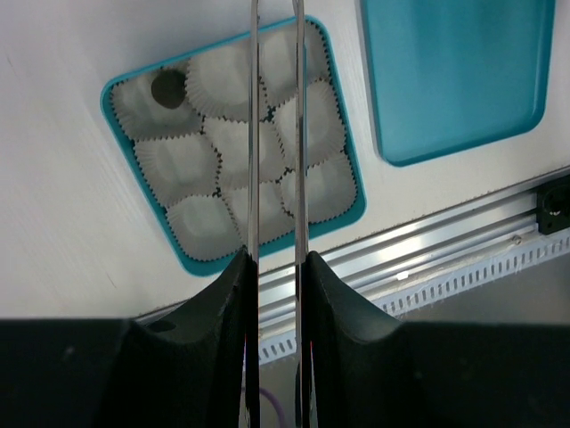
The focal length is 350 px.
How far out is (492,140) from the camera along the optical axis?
0.381 meters

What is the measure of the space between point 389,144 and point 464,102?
8.9 cm

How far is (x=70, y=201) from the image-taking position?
336 mm

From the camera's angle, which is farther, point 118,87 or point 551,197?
point 551,197

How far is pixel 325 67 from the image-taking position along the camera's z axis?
30.0 centimetres

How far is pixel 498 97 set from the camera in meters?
0.367

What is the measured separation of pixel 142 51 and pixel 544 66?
1.300 feet

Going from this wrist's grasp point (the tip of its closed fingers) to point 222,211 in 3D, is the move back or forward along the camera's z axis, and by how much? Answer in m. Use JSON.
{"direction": "forward", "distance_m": 0.182}

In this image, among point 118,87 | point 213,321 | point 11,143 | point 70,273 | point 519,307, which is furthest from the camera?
point 519,307

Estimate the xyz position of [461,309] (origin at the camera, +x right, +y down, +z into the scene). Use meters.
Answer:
(0.243, 0.130, 0.480)

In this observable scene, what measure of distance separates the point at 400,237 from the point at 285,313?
16.7 cm

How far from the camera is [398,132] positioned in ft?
1.192

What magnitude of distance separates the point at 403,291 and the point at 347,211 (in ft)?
0.535

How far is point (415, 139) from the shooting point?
0.370 meters

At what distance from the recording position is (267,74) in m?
0.292

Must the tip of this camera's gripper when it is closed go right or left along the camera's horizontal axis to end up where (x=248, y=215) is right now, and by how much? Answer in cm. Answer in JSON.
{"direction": "left", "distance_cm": 3.3}

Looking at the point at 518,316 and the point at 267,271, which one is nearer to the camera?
the point at 267,271

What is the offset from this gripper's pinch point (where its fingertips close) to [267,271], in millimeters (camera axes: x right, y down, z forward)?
(-18, 46, 256)

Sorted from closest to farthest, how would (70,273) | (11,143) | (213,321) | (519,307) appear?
(213,321)
(11,143)
(70,273)
(519,307)

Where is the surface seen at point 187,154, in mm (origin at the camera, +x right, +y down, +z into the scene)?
(-87, -54, 308)

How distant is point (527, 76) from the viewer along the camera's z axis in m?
0.363

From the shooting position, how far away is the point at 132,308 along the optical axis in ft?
1.295

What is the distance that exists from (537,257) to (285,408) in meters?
0.406

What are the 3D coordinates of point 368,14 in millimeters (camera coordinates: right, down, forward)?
(74, -182, 313)

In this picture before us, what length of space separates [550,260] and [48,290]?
62.5 cm

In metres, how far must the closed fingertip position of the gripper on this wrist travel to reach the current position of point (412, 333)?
0.117

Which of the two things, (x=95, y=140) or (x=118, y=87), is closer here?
(x=118, y=87)
